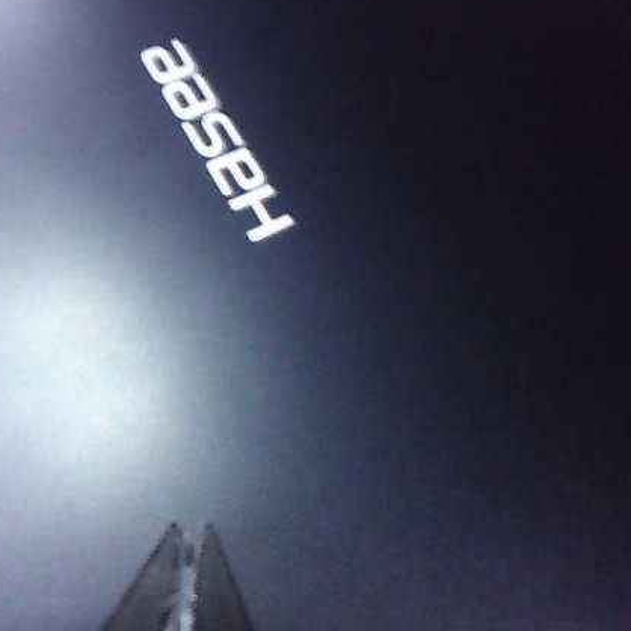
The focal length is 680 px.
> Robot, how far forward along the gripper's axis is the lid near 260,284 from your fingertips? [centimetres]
11.6cm
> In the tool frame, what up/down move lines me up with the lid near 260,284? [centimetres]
3.4cm down
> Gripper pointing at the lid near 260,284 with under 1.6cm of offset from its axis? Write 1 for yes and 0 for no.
0
